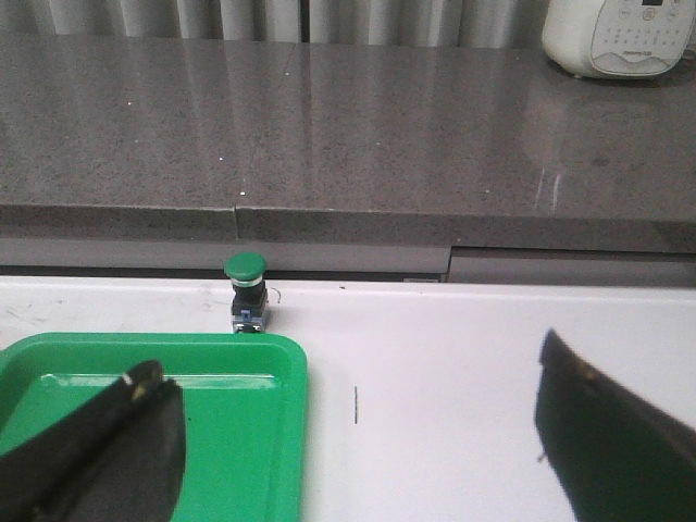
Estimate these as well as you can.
How far is the surface at 353,306 to the surface at 95,401? approximately 469 millimeters
Work out how far the surface at 353,306 is from the camera's viewpoint. approximately 559 millimeters
The surface at 614,210 is how far from the camera? approximately 550 millimeters
What depth would a depth sensor at the camera report for the surface at 506,175? approximately 608 millimeters
